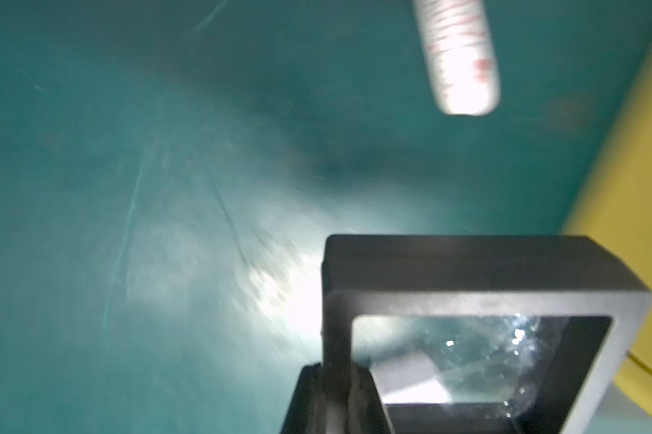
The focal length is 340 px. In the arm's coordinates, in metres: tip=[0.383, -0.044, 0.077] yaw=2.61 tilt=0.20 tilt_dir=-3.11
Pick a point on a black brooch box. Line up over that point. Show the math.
Black brooch box: pixel (478, 301)
Where the gripper would land: (339, 390)
Offset right in the image ≈ 0.027 m
Offset up in the image ≈ 0.035 m
Image right, in the arm's axes = (cos(yaw), sin(yaw)) = (cos(2.61), sin(2.61)) = (-0.862, 0.507)
Image up, in the arm's axes = (-sin(yaw), cos(yaw)) = (-0.507, -0.862)
Move = offset right × image right + offset up × image up = 0.027 × (-0.862, 0.507) + 0.035 × (-0.507, -0.862) = (-0.041, -0.016) m
Target = tip + move = (0.383, -0.044) + (-0.041, -0.016) = (0.342, -0.060) m
Distance to move = √((-0.041)² + (-0.016)²) = 0.044 m
Already lined up (within 0.02 m)? 0.044 ≥ 0.02, so no
